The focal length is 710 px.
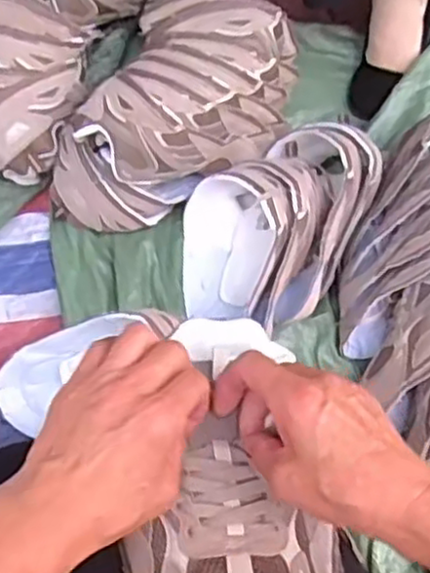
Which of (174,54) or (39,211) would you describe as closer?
(174,54)

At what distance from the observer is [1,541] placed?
1.022ft

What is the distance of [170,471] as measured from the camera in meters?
0.373

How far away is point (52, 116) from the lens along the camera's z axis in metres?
0.861

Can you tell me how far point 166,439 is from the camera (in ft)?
1.199

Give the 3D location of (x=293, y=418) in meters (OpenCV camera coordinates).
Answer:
(0.041, 0.070, 0.374)

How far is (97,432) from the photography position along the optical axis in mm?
356

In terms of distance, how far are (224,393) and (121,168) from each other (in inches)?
18.31

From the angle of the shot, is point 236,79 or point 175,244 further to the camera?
point 175,244

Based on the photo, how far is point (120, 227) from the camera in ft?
2.961

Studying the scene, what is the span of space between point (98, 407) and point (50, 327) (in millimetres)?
548

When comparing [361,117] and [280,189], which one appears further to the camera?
[361,117]

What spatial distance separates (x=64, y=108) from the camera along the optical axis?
2.867 feet

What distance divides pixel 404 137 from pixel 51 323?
1.677 feet

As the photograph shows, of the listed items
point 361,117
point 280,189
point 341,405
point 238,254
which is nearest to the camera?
point 341,405

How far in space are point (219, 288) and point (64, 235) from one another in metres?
0.215

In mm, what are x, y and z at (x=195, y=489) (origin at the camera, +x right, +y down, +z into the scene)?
(-12, 123, 419)

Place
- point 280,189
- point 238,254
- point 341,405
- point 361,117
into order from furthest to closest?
point 361,117 → point 238,254 → point 280,189 → point 341,405

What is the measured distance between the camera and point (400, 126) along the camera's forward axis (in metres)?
0.987

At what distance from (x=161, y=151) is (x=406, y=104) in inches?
14.62

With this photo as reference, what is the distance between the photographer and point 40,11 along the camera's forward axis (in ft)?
2.847

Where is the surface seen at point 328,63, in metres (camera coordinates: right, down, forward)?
(0.163, -0.321, 1.070)

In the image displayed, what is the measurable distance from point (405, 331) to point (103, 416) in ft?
1.761
